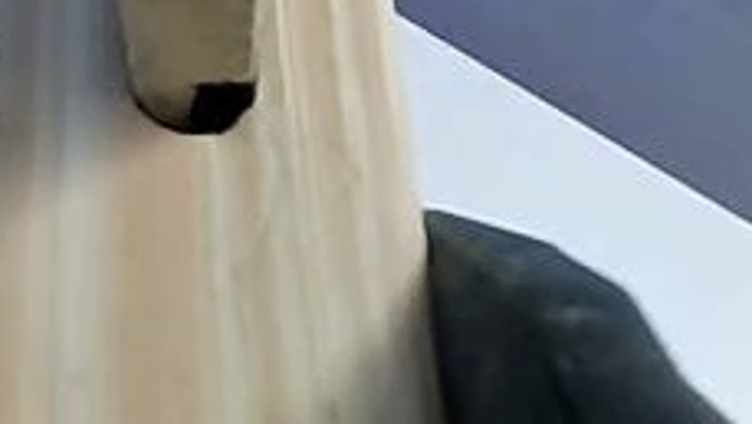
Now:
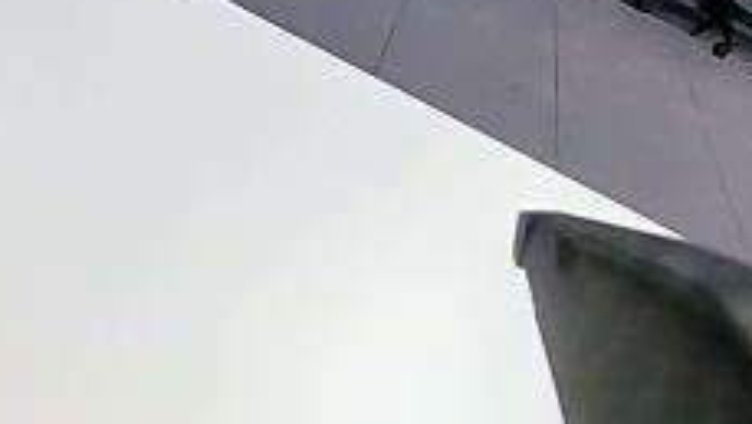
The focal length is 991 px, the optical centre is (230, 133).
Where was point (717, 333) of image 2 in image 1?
on the gripper
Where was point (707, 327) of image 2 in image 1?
on the gripper
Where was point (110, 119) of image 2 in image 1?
hidden
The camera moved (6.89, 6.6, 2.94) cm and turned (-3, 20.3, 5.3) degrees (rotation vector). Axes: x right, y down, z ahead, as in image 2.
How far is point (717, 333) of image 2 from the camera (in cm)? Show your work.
In image 1: it moves with the camera, so can't triangulate
Depth ≈ 7.0 cm
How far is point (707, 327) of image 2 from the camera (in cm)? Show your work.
In image 1: it moves with the camera, so can't triangulate
Depth ≈ 7.0 cm
